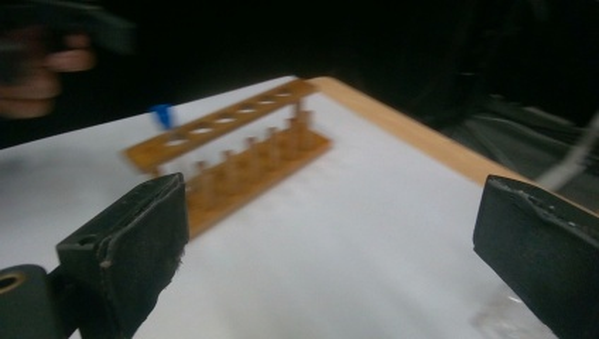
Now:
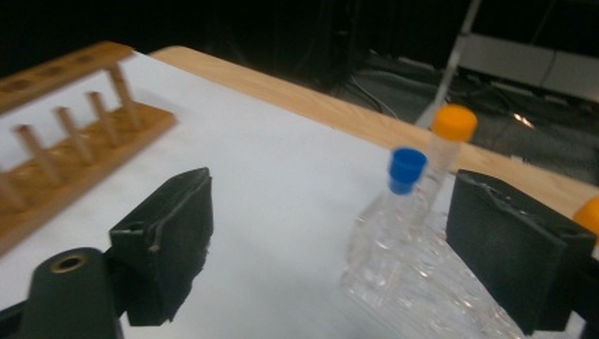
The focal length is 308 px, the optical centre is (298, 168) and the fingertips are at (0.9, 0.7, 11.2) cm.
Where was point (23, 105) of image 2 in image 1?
[249, 122]
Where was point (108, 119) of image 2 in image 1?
[292, 139]
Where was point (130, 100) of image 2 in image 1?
[305, 127]
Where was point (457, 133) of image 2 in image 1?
out of view
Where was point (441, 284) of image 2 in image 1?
out of view
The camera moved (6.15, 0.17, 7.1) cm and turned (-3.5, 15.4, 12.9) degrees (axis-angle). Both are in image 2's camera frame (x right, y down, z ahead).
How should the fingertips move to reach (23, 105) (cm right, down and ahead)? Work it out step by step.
In image 1: (249, 122)
Lens distortion: small
Corrected for the turn = (249, 122) rotated by (3.5, -15.4, -12.9) degrees = (145, 121)
Disparity in x = 145 - 23 = 122 px
Pixels from centre = 145 - 298 = -153 px
Depth = (focal length · move right - pixels from centre · move ahead) / disparity = (308 · 6.15 - (-153) · 7.1) / 122 = (1894.2 - (-1086.3)) / 122 = 2980.5 / 122 = 24.4 cm
Right of the camera ≈ -22.0 cm
Down from the camera ≈ -5.1 cm
Offset = (right, down, depth) - fingertips = (-22.0, -5.1, 24.4) - (0.9, 0.7, 11.2) = (-22.9, -5.8, 13.2) cm
Between the fingers? no
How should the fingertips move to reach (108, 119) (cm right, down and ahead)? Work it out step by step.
In image 1: (292, 139)
Lens distortion: small
Corrected for the turn = (292, 139) rotated by (3.5, -15.4, -12.9) degrees = (198, 130)
Disparity in x = 198 - 108 = 90 px
Pixels from centre = 198 - 298 = -100 px
Depth = (focal length · move right - pixels from centre · move ahead) / disparity = (308 · 6.15 - (-100) · 7.1) / 90 = (1894.2 - (-710)) / 90 = 2604.2 / 90 = 28.9 cm
Right of the camera ≈ -18.1 cm
Down from the camera ≈ -4.7 cm
Offset = (right, down, depth) - fingertips = (-18.1, -4.7, 28.9) - (0.9, 0.7, 11.2) = (-19.0, -5.4, 17.7) cm
Between the fingers? no
